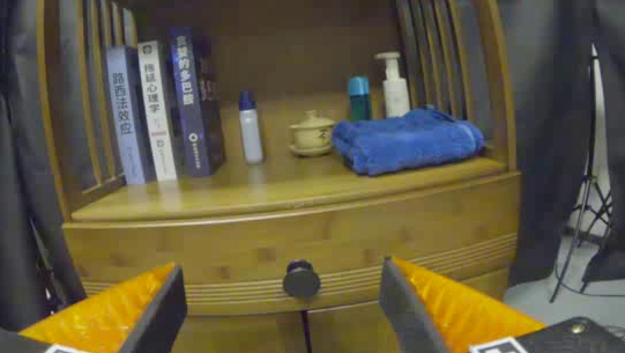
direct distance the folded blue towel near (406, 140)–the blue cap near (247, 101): 11.9 inches.
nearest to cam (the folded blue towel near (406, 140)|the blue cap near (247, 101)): The folded blue towel.
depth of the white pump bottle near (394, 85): 25.4 inches.
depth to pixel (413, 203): 15.9 inches.
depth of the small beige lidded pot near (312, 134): 24.7 inches.
